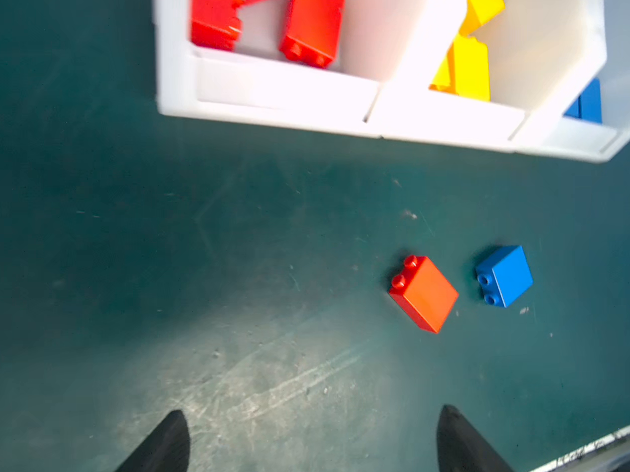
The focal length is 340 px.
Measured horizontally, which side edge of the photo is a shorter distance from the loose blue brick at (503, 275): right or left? right
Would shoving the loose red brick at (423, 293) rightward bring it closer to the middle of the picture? no
